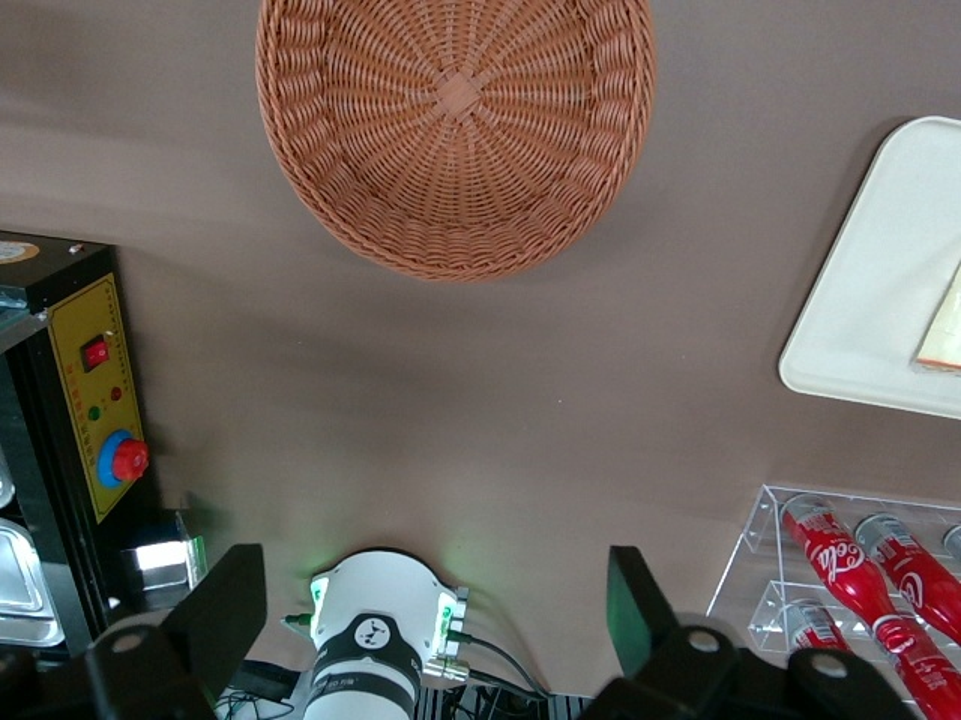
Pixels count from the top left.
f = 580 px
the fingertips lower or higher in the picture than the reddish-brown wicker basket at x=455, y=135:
Lower.
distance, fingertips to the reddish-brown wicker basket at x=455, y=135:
0.403 metres.
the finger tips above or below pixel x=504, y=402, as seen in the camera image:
Below.
